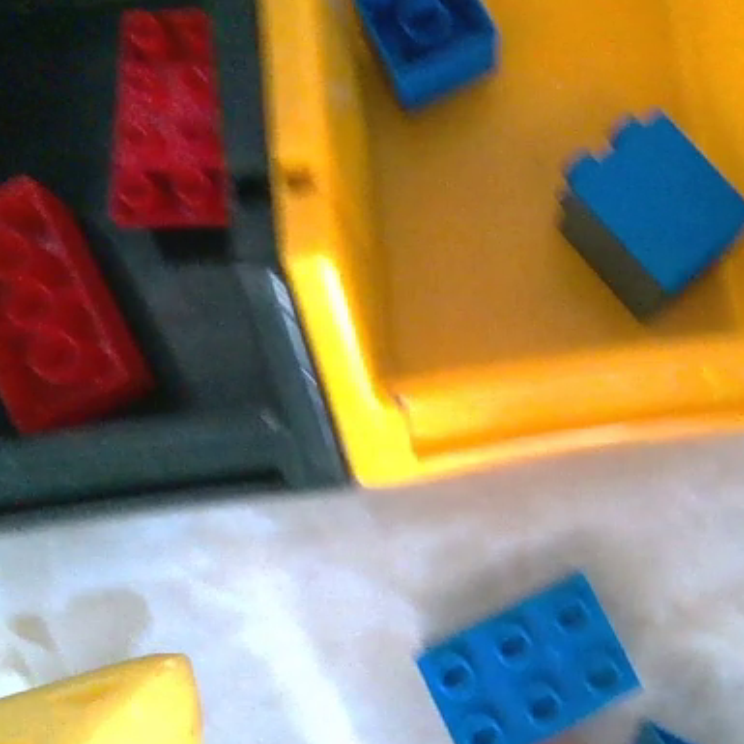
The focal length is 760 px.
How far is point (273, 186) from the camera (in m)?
0.15
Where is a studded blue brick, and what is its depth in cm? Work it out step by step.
Pixel: (542, 663)
Opposite edges: (440, 716), (613, 630)
Size in pixels = √((613 - 440)² + (716 - 630)²) = 193 px
Actual size ≈ 4.8 cm
Distance = focal length · actual size / size in pixels = 760 · 4.8 / 193 = 18.9 cm
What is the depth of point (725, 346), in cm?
17.3
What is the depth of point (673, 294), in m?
0.20
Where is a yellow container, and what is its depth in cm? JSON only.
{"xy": [468, 341], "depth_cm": 21.8}
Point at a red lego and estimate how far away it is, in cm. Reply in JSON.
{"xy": [53, 339], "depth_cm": 20.0}
